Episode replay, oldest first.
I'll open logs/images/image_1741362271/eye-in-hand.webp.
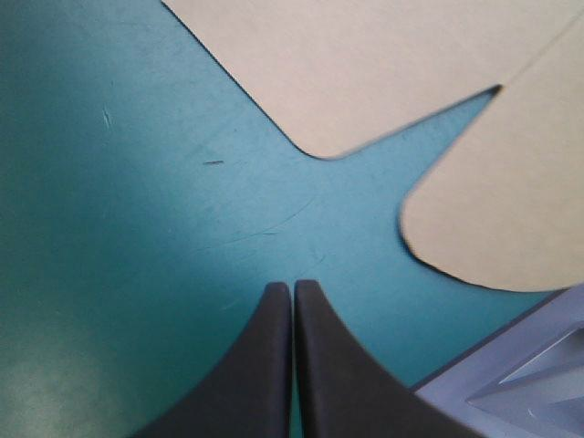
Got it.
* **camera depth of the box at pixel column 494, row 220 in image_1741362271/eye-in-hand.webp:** 21.1 centimetres.
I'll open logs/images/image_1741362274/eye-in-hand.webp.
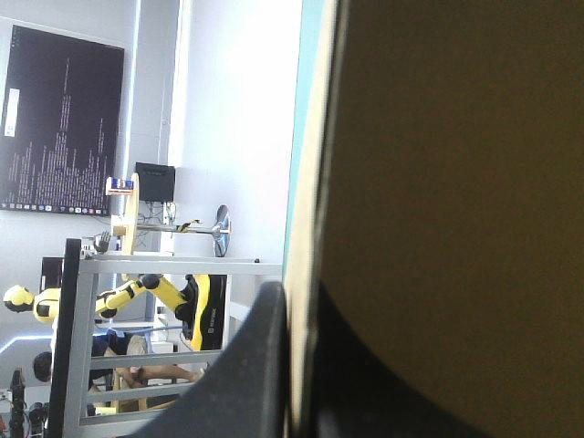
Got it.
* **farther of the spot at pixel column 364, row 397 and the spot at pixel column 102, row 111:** The spot at pixel column 102, row 111.
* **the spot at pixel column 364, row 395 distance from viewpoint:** 6.8 centimetres.
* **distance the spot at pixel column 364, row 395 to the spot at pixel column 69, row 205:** 528.1 centimetres.
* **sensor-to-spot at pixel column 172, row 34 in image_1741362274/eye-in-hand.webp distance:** 523.4 centimetres.
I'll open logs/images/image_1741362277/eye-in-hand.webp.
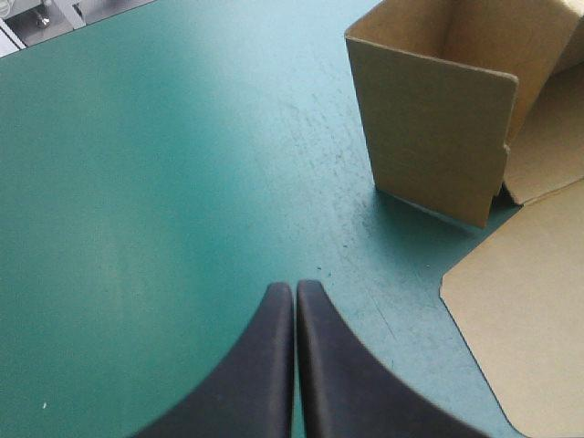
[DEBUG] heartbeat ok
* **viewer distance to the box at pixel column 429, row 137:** 31.4 centimetres.
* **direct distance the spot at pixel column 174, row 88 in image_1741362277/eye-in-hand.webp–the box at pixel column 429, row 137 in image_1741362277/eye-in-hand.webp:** 32.2 centimetres.
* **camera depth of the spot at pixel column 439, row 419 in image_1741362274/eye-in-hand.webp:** 6.2 centimetres.
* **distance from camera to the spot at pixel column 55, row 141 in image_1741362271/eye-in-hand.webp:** 19.9 centimetres.
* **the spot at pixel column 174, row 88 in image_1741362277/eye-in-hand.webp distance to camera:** 52.4 centimetres.
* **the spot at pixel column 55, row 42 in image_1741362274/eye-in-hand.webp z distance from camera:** 470.0 centimetres.
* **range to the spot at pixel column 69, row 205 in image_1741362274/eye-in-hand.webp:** 481.0 centimetres.
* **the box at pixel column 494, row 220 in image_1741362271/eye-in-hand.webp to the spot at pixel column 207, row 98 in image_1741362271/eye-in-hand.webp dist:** 14.4 centimetres.
